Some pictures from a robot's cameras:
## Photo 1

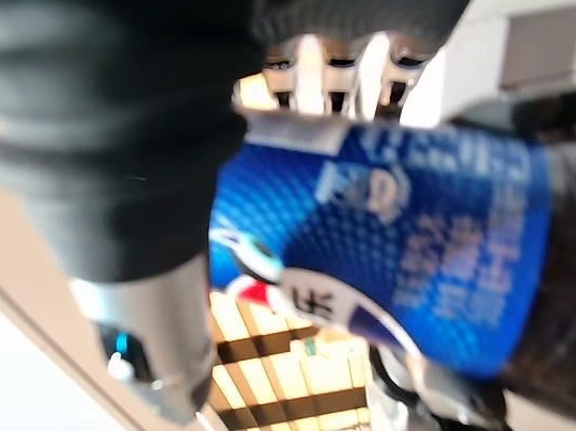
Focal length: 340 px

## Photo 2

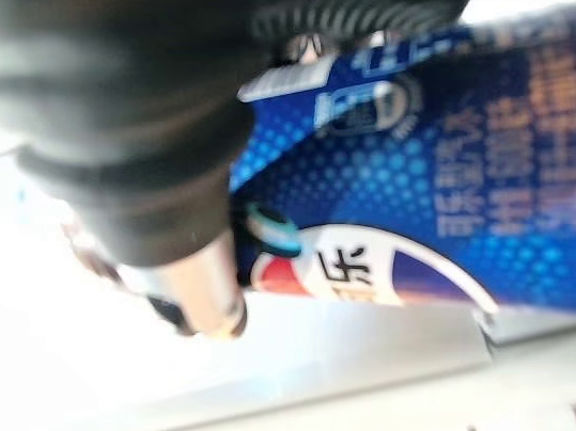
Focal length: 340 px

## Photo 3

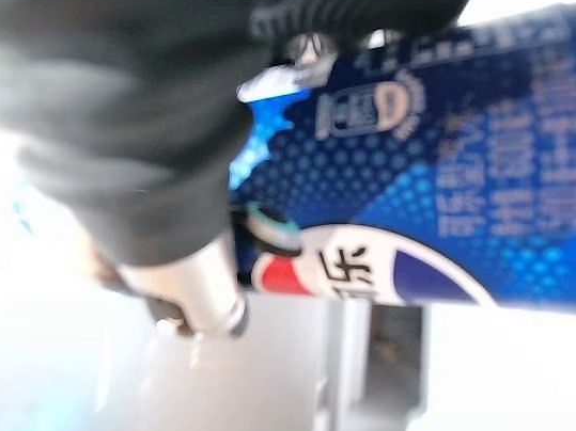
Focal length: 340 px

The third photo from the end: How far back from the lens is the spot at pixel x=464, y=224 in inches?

3.3 inches

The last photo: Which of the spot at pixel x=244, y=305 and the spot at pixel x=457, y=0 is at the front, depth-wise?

the spot at pixel x=457, y=0

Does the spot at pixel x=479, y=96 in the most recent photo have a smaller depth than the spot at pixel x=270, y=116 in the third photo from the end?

yes

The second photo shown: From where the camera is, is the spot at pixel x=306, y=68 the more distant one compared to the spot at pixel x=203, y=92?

yes

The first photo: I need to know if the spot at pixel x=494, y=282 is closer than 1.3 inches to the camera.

no

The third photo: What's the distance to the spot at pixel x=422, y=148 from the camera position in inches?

3.1 inches

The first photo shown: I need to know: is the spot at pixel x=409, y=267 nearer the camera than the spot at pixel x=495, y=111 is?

yes

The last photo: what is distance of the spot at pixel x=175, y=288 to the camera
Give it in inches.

3.0 inches

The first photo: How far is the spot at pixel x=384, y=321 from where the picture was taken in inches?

3.5 inches

